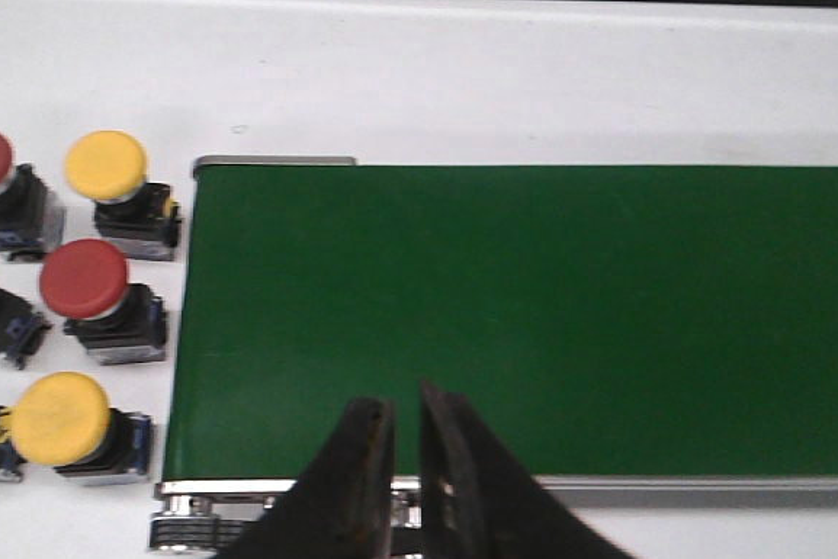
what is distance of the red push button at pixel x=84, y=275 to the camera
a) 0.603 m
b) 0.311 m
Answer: b
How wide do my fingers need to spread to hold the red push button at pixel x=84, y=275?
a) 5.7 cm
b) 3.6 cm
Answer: b
